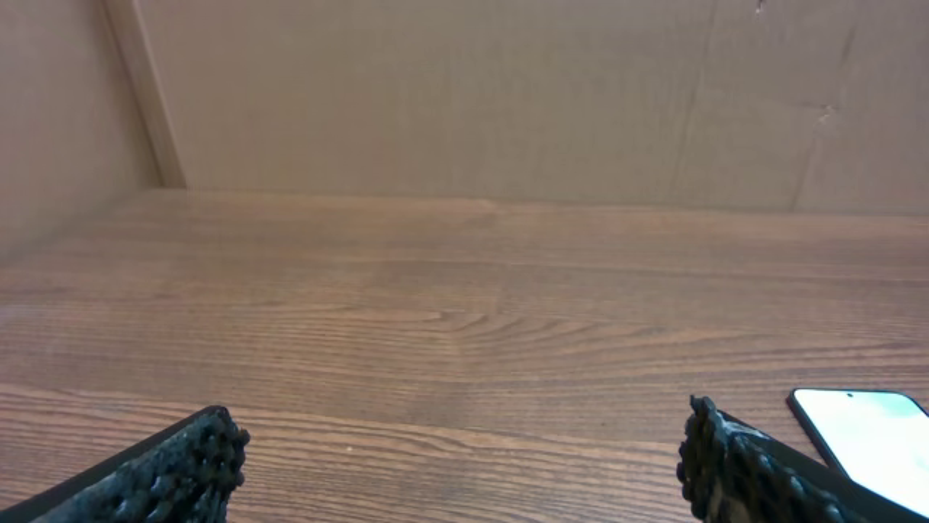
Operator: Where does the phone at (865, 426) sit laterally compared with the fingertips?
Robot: right 25cm
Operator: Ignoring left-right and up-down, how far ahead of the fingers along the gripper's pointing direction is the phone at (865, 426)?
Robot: 14cm
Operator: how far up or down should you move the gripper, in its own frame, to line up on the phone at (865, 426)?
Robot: down 15cm
